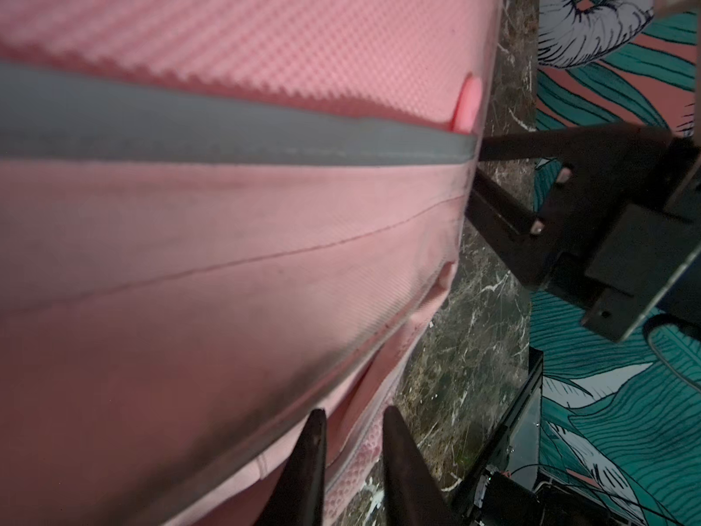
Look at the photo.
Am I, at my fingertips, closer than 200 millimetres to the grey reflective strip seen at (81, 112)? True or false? True
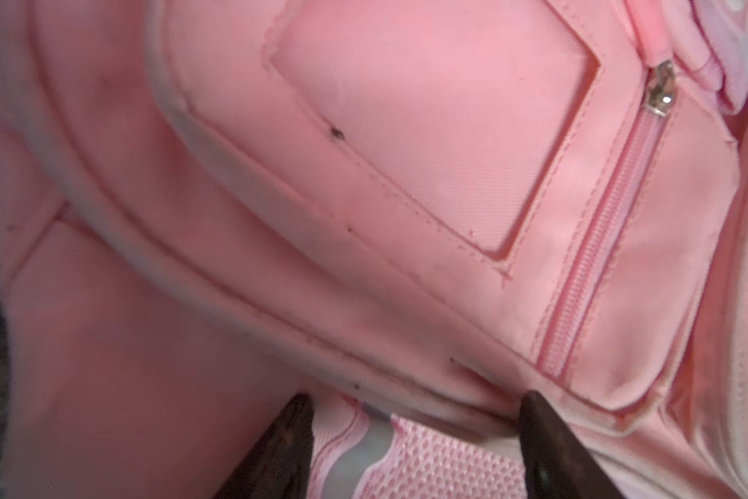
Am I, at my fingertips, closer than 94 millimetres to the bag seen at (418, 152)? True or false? True
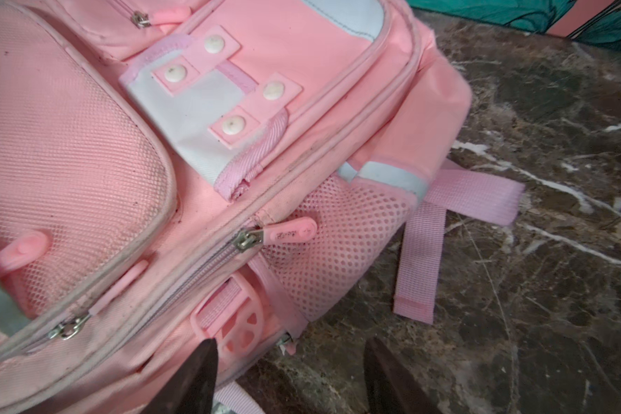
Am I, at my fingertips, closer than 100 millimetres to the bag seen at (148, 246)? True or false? True
